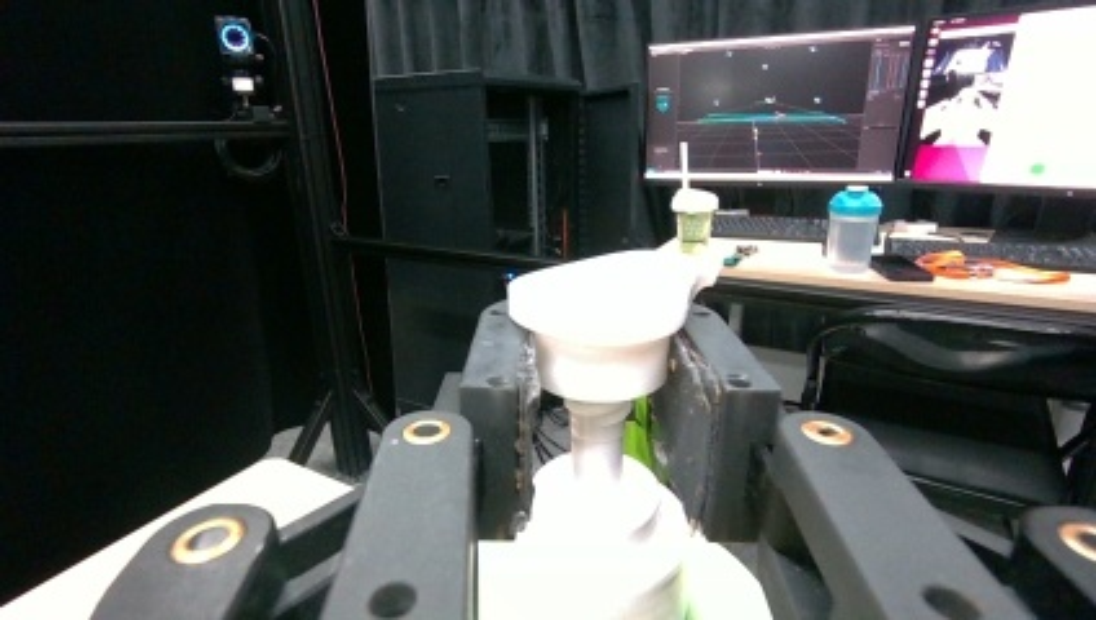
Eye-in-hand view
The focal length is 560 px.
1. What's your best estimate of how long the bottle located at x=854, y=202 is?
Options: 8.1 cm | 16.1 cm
16.1 cm
